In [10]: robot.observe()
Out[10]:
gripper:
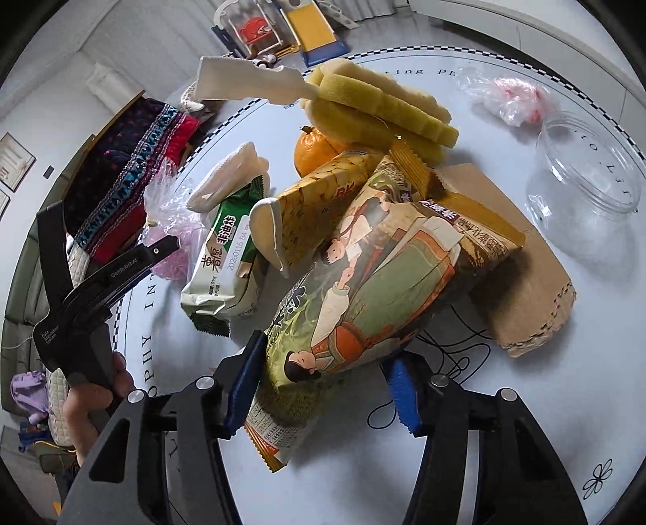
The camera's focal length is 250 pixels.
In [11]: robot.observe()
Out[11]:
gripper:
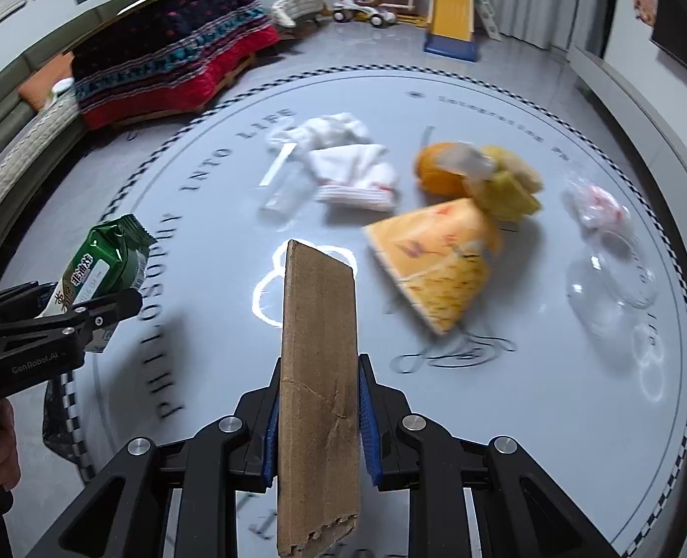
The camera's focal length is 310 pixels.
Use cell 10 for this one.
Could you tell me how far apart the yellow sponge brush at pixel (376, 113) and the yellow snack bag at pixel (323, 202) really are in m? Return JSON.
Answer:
{"estimate_m": 0.06}
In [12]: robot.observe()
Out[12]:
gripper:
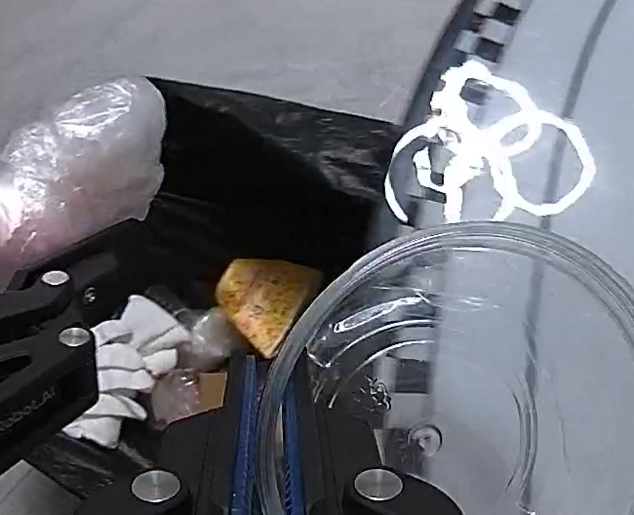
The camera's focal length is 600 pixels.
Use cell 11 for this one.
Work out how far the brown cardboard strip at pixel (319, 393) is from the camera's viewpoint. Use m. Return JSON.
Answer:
{"estimate_m": 0.09}
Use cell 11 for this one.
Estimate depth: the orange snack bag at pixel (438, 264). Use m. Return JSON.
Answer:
{"estimate_m": 0.20}
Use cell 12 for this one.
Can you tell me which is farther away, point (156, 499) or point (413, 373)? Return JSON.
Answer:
{"estimate": "point (413, 373)"}
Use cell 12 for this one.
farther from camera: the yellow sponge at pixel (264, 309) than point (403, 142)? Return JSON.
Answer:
{"estimate": true}
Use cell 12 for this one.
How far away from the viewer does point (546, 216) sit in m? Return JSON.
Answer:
{"estimate_m": 0.21}
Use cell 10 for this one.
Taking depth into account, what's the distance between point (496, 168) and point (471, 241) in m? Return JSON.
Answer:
{"estimate_m": 0.13}
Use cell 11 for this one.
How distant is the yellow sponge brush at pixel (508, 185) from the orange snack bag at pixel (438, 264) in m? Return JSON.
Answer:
{"estimate_m": 0.08}
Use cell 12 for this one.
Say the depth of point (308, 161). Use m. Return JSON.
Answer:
{"estimate_m": 0.45}
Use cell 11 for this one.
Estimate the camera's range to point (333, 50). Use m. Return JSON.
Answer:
{"estimate_m": 1.58}
